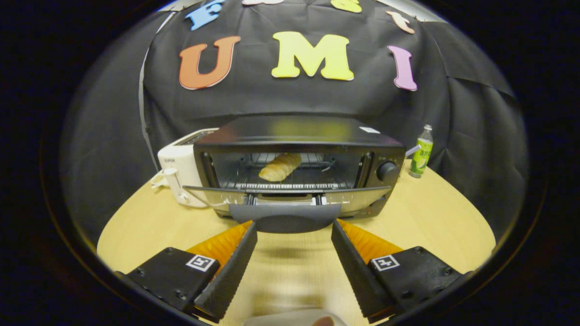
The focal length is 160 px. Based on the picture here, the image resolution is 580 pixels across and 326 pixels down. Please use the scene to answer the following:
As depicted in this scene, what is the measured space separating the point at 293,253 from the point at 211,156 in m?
0.216

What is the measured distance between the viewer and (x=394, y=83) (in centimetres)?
53.5

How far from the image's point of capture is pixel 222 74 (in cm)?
51.5

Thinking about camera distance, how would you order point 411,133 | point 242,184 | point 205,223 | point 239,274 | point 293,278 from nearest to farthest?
1. point 239,274
2. point 293,278
3. point 205,223
4. point 242,184
5. point 411,133

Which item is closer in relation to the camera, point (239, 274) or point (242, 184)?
point (239, 274)

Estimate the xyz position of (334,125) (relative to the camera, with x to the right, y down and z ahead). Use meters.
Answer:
(0.084, -0.083, 0.289)

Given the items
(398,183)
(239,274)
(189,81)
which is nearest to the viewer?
(239,274)

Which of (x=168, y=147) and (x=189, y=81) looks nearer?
(x=168, y=147)

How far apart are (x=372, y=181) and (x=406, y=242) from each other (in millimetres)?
170

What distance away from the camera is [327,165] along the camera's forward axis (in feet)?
1.330

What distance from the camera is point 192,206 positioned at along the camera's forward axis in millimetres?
316

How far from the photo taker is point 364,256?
0.077 metres

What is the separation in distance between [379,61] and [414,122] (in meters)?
0.394

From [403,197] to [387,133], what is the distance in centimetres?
43.6

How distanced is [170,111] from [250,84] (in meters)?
0.402

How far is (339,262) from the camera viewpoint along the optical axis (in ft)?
0.644

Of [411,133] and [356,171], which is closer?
[356,171]

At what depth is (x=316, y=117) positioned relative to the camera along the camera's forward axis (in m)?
0.378

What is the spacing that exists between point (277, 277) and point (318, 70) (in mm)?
730

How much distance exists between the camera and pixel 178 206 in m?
0.310

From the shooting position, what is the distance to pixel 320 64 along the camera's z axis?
528 mm

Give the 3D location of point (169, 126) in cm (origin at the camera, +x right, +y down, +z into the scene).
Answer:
(-57.1, -19.9, 57.9)

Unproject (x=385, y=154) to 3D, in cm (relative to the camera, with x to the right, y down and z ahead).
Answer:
(13.5, -1.5, 19.9)
